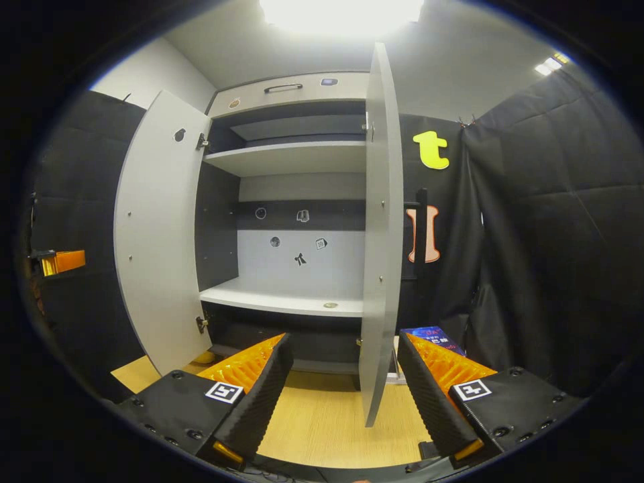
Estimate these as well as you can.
Q: How far is the shoe cabinet at (299, 200) from where the picture was taken in metres? A rough figure will do.
A: Somewhere near 0.64 m.
Q: Which would the camera see as farther away: the blue book at (433, 335) or the handle at (283, 86)?
A: The blue book is deeper.
Q: The spot at (388, 333) and the spot at (173, 287): which one is nearer to the camera?
A: The spot at (388, 333) is nearer.
Q: i need the depth for the spot at (245, 336)
Give it in metres. A rough figure will do.
A: Looks like 0.55 m.
Q: Order the spot at (341, 397) and the spot at (239, 393) by distance to the camera: which is closest?
A: The spot at (239, 393), it seems.
Q: Tell me the distance from the viewpoint to the spot at (241, 380). Give it in metres. A rough figure will do.
A: It's roughly 0.08 m from the lens.
Q: Measure the straight-line distance from the spot at (239, 393) to the shoe cabinet at (299, 200). Give it in metres. A rough figure will do.
A: About 0.62 m, straight-line.
